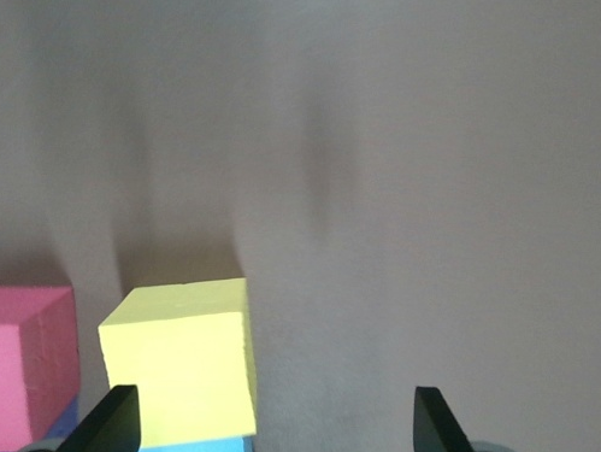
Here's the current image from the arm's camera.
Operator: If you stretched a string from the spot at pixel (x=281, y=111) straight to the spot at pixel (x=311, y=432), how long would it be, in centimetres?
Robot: 18.9 centimetres
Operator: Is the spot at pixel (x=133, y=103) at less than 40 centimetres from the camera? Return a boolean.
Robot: true
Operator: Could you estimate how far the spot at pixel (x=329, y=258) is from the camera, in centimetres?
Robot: 26.6 centimetres
